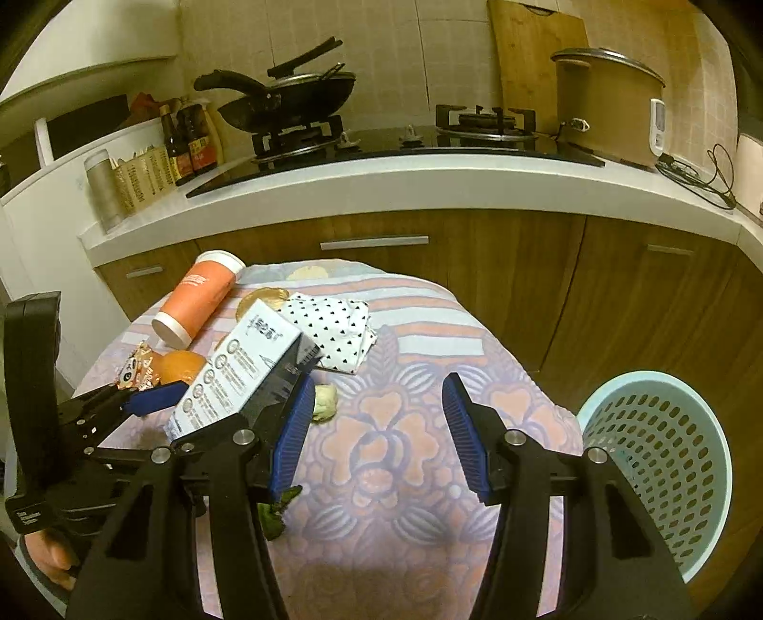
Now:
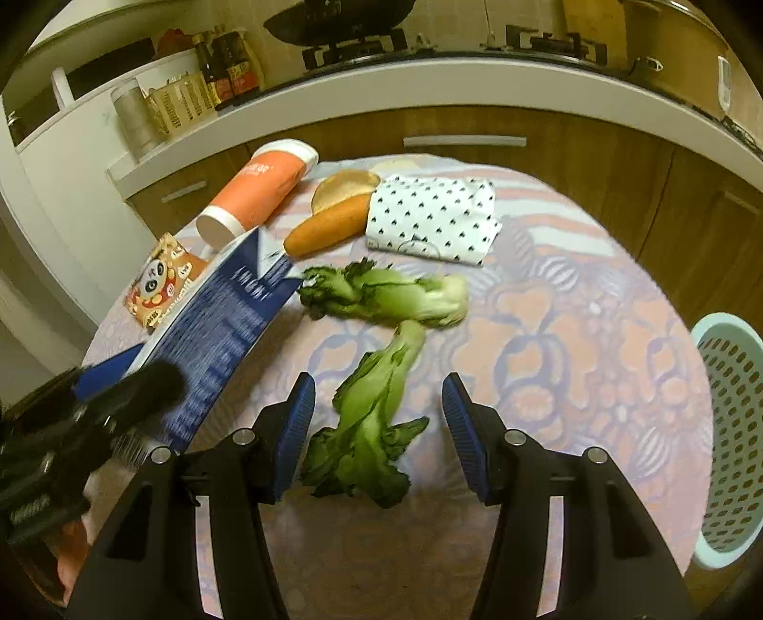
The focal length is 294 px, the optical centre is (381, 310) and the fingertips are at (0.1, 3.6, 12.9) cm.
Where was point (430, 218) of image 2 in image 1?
[316, 336]
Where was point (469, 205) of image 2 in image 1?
[345, 325]
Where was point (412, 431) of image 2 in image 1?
[291, 494]
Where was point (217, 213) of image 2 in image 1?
[166, 320]
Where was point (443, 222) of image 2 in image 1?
[325, 339]
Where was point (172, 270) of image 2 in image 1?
[140, 362]
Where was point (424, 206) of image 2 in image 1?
[312, 326]
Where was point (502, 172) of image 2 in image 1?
[394, 279]
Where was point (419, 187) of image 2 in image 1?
[311, 307]
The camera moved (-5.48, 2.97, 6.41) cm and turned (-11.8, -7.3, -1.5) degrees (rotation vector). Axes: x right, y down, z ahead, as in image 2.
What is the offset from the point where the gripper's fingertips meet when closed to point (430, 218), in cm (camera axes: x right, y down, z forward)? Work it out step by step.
Same point in image 1: (316, 336)
Lens distortion: small
Corrected for the turn = (316, 336) rotated by (11.8, 7.3, 1.5) degrees = (355, 274)
Parallax in x = 355 - 430 = -75 px
Pixels from centre = 355 - 381 = -26 px
Depth = (focal length × move right - pixels from centre × move ahead) / parallax = (294 × (-5.48) - (-26) × 6.41) / (-75) = (-1611.12 - (-166.66)) / (-75) = -1444.46 / (-75) = 19.3 cm
Right of the camera ≈ 3.3 cm
Down from the camera ≈ -6.3 cm
Offset = (right, down, depth) - fingertips = (3.3, -6.3, 19.3) - (0.1, 3.6, 12.9) = (3.2, -9.9, 6.4) cm
Between the fingers? no
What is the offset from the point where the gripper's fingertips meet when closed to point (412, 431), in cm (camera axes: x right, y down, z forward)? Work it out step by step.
Same point in image 1: (291, 494)
Lens distortion: too large to triangulate
Estimated depth ≈ 12.6 cm
Right of the camera ≈ 1.4 cm
Down from the camera ≈ 5.5 cm
Offset = (right, down, depth) - fingertips = (1.4, 5.5, 12.6) - (0.1, 3.6, 12.9) = (1.3, 1.9, -0.3) cm
Between the fingers? maybe
